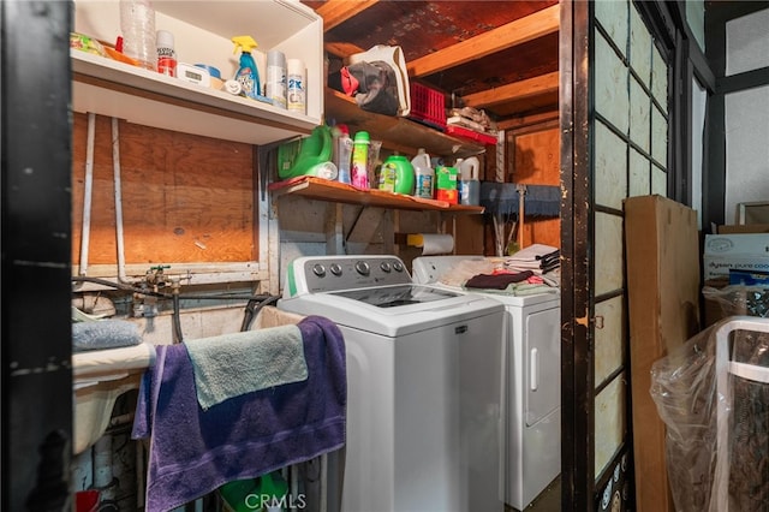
The estimated depth of the cleaning supply bottle at (248, 67) from the camera is 5.9 feet.
Edge to edge, the white plastic bottle at (275, 78) spans 0.2 feet.
The longest measurement of the cleaning supply bottle at (248, 67) is around 0.8 feet.
Measured end to end, the white plastic bottle at (275, 78) is approximately 0.7 feet.
In this image, the depth of the white towel at (246, 362) is roughly 4.9 feet.
